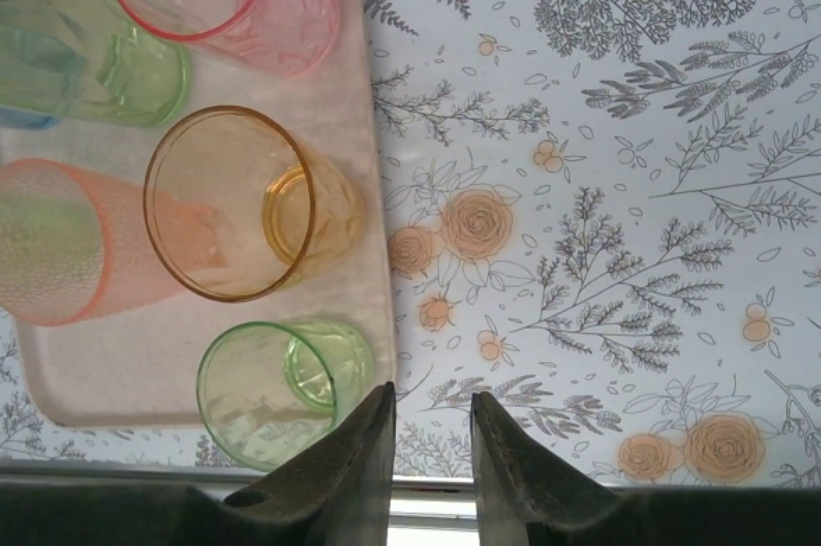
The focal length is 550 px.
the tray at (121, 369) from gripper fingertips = 304 millimetres
